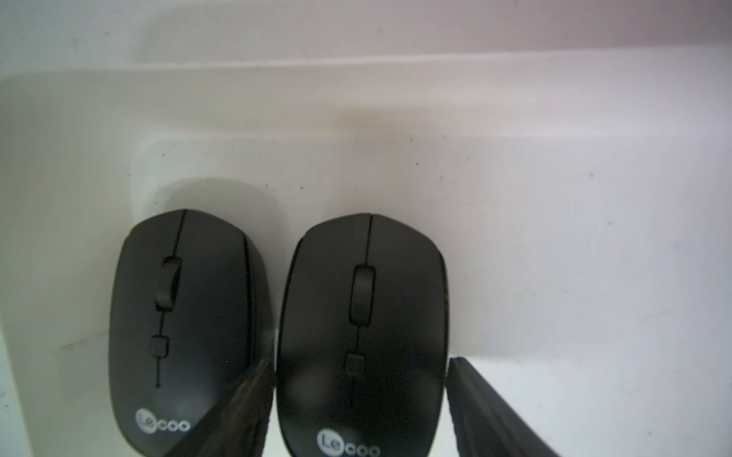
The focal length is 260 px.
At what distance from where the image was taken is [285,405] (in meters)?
0.086

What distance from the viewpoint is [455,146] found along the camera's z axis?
93mm

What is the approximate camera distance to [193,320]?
8.9 cm

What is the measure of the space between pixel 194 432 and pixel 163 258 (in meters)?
0.054

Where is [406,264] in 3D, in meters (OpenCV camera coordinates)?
(0.014, 0.012, 0.083)

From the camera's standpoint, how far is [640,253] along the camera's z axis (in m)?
0.094

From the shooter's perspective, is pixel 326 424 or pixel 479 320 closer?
pixel 326 424

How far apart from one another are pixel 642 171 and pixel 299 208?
12.4 cm

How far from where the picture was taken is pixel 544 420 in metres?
0.108

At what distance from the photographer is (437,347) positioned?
8.1 cm

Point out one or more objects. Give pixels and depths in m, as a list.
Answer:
- mouse (362, 328): 0.082 m

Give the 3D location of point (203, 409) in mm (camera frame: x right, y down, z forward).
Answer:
(-56, 61, 90)

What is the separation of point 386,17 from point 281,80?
4.3 centimetres

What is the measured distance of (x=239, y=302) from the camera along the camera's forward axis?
0.090 meters

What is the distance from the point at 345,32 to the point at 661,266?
0.140 metres

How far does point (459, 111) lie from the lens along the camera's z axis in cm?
9.1
